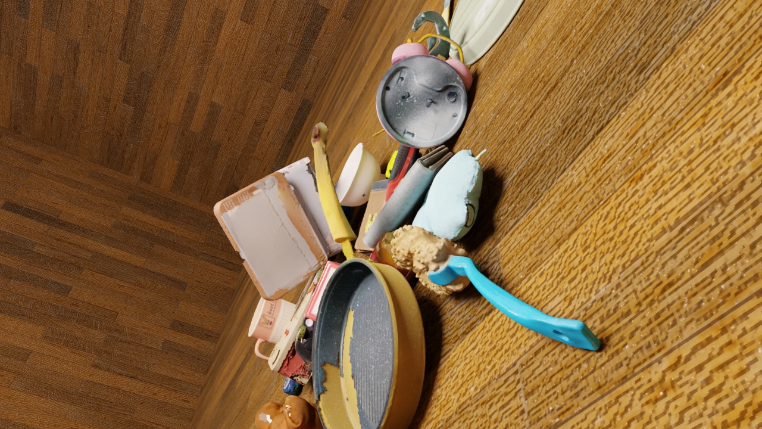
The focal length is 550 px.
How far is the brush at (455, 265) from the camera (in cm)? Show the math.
Edge pixels: (398, 229), (594, 351)
Real span across the line of sight ≈ 18.7 cm
Apparent span = √((594 - 398)² + (351 - 229)²) = 231 px
Depth = focal length · real span / apparent span = 550 · 18.7 / 231 = 44.5 cm
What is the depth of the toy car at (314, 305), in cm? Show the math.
Edge pixels: (330, 260), (301, 358)
Real span across the line of sight ≈ 15.5 cm
Apparent span = √((330 - 301)² + (358 - 260)²) = 102 px
Depth = focal length · real span / apparent span = 550 · 15.5 / 102 = 83.6 cm
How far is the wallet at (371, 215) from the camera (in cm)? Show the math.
Edge pixels: (382, 179), (363, 252)
Real span across the line of sight ≈ 11.6 cm
Apparent span = √((382 - 363)² + (252 - 179)²) = 75 px
Depth = focal length · real span / apparent span = 550 · 11.6 / 75 = 85.1 cm
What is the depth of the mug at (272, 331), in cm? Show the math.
Edge pixels: (281, 299), (258, 357)
Real span across the line of sight ≈ 11.7 cm
Apparent span = √((281 - 258)² + (357 - 299)²) = 62 px
Depth = focal length · real span / apparent span = 550 · 11.7 / 62 = 103.8 cm
